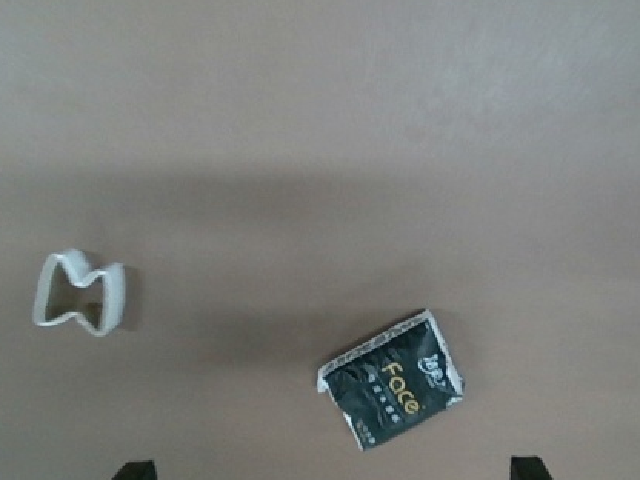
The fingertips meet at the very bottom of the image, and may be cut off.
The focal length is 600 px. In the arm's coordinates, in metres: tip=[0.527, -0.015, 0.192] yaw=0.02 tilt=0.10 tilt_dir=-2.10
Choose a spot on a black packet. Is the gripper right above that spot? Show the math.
Black packet: at (396, 380)
Where the gripper would land: (369, 292)
Gap right in the image ≈ 0.016 m
Gap up in the image ≈ -0.049 m
Image right, in the arm's axes = (cos(yaw), sin(yaw)) = (cos(0.02), sin(0.02)) = (1.000, 0.020)
Image up, in the arm's axes = (-sin(yaw), cos(yaw)) = (-0.020, 1.000)
Move = gap right * image right + gap up * image up = 0.016 * (1.000, 0.020) + (-0.049) * (-0.020, 1.000) = (0.017, -0.049) m
New position = tip + move = (0.527, -0.015) + (0.017, -0.049) = (0.544, -0.064) m
Distance to move = sqrt(0.017^2 + (-0.049)^2) = 0.052 m
Lined up (within 0.02 m)? 0.052 >= 0.02, so no
